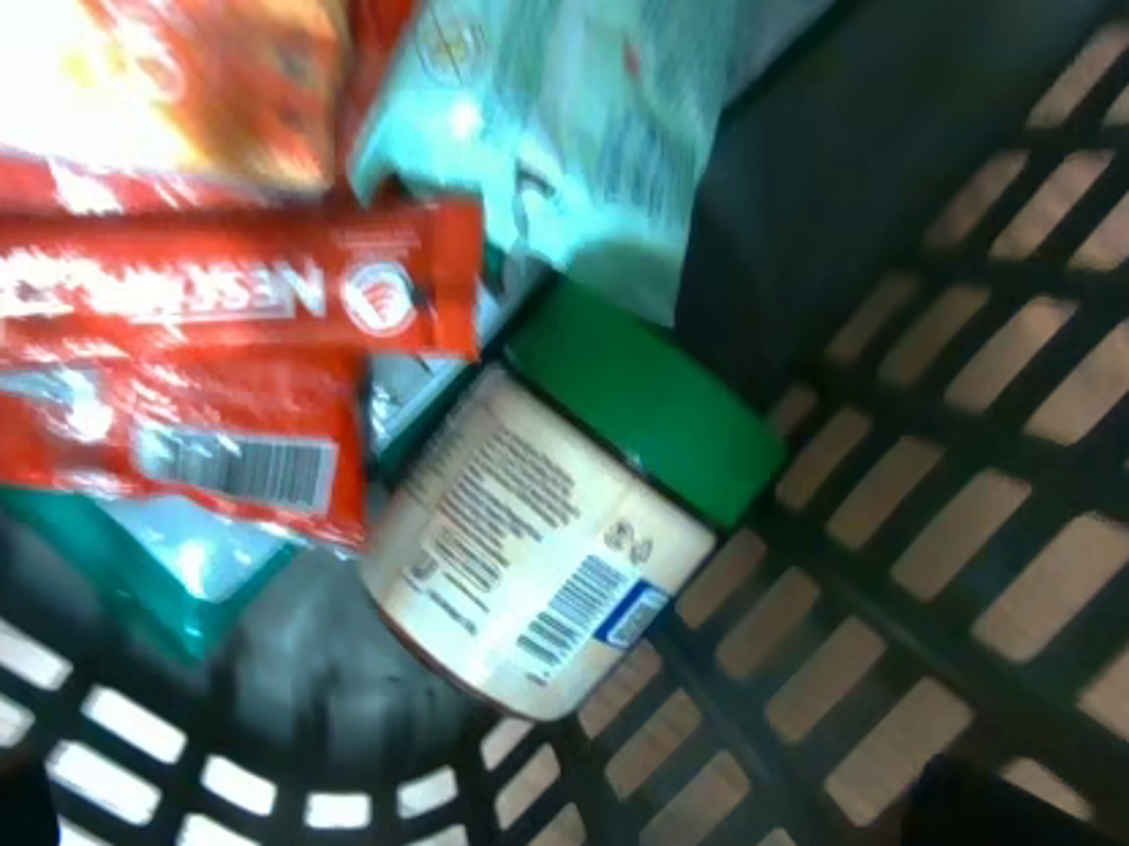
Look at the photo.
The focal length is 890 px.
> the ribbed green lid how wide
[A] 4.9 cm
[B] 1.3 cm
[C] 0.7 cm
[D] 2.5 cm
[D] 2.5 cm
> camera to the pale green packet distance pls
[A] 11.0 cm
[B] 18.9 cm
[B] 18.9 cm
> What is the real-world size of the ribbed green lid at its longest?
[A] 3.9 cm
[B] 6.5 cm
[B] 6.5 cm
